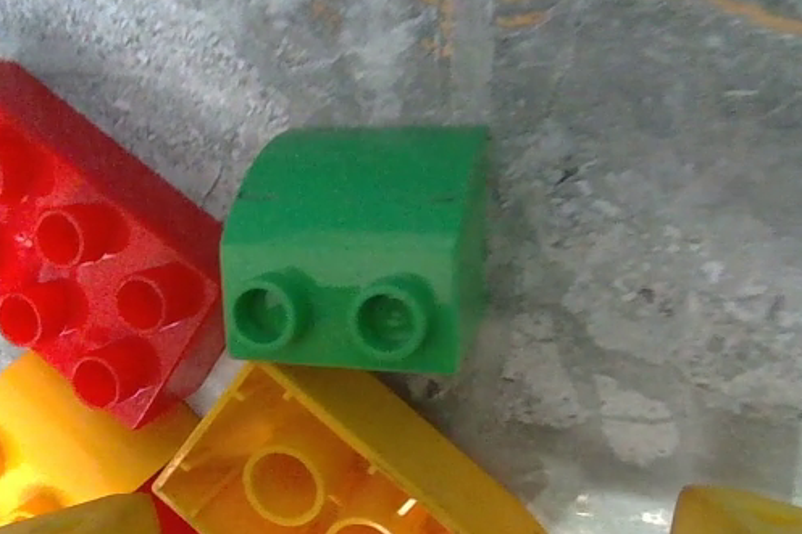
What displacement of the yellow lego seen at 313,476, in camera-frame left/right, up/down and forward/back, would make it coincide with the red hollow plastic brick seen at 23,208? A rough figure will do.
Answer:
5 centimeters left, 4 centimeters up, 1 centimeter forward
Quick one: in the image, is the orange lego seen at 29,452 right of the yellow lego seen at 313,476 or left of it?
Answer:
left
To get to the red hollow plastic brick seen at 23,208, does the orange lego seen at 29,452 need to travel up or down in the frame?
Answer:
up
